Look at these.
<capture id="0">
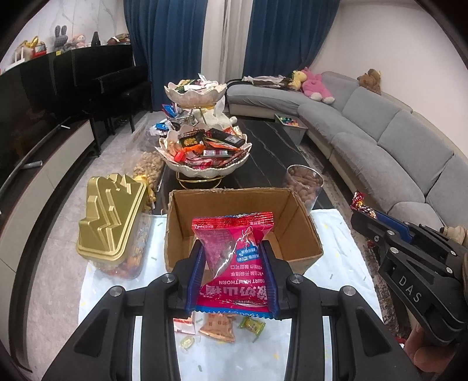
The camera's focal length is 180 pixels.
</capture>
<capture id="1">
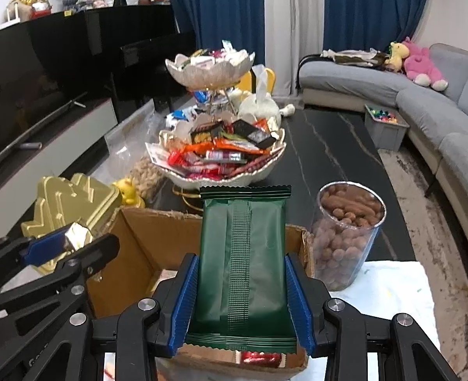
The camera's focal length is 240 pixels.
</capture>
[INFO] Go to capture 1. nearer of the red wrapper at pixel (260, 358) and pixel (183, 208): red wrapper at pixel (260, 358)
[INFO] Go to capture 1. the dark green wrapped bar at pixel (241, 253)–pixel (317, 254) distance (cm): 23
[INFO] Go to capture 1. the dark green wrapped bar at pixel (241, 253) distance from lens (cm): 12
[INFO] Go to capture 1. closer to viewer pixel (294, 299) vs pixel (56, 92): pixel (294, 299)
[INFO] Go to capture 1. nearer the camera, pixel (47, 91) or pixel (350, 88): pixel (47, 91)
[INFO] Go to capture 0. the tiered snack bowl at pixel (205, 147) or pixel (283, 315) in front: pixel (283, 315)
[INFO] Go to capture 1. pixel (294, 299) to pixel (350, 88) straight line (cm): 177
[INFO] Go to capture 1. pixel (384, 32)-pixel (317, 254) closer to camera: pixel (317, 254)
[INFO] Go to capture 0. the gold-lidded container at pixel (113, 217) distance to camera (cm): 28
